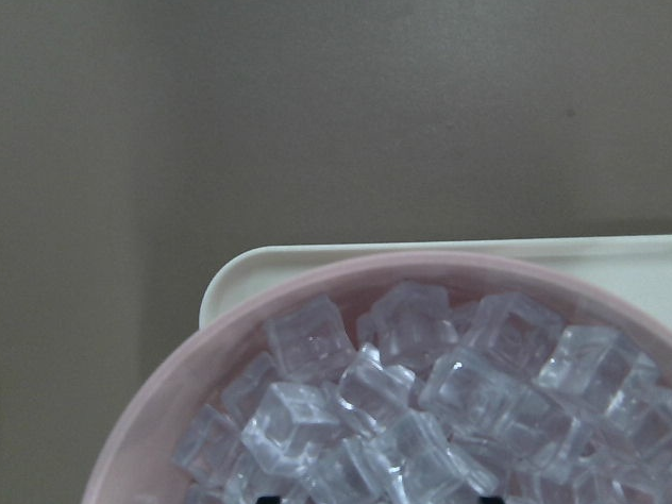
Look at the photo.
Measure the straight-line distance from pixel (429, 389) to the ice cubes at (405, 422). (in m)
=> Straight line: 0.013 m.
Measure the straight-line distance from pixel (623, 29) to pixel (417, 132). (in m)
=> Straight line: 0.104 m.
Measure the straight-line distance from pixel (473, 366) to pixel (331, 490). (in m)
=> Straight line: 0.062 m.
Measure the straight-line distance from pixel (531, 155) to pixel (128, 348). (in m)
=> Straight line: 0.214 m.
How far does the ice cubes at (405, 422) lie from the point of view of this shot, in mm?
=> The ice cubes at (405, 422) sits about 161 mm away.
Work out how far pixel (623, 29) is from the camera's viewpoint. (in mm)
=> 223 mm from the camera.
